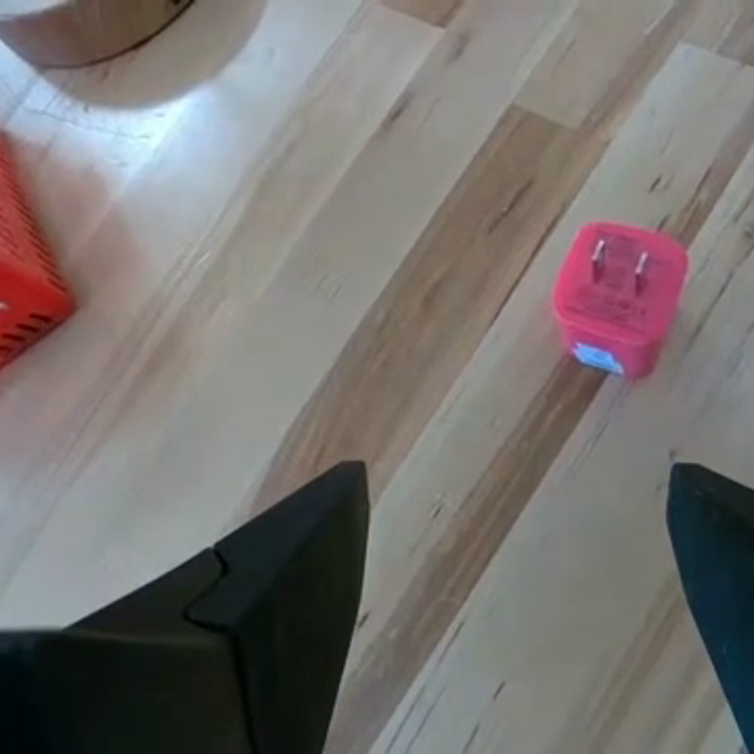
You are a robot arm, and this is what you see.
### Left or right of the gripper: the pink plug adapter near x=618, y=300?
right

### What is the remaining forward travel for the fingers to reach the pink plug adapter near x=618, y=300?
93 mm

